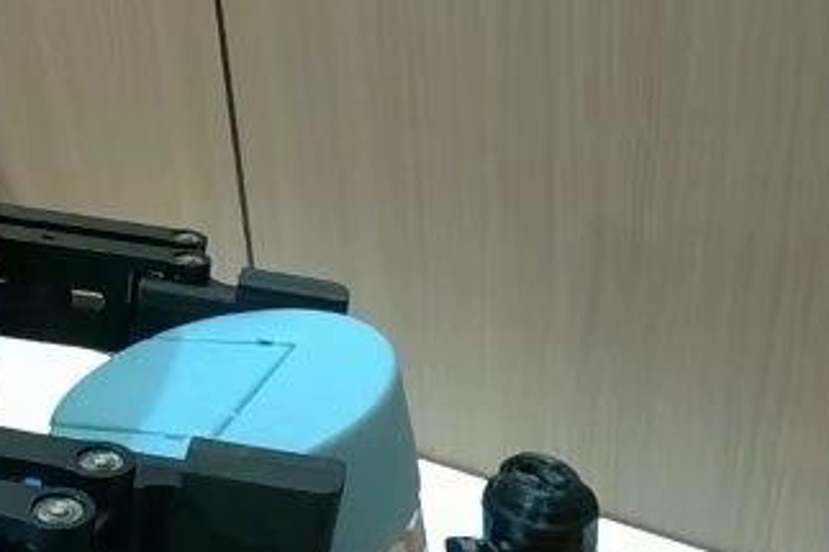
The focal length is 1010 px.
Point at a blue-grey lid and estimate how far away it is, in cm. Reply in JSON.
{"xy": [278, 378], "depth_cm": 14.1}
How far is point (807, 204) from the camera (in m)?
0.444
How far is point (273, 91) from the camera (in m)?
0.597
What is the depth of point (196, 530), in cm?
11.6
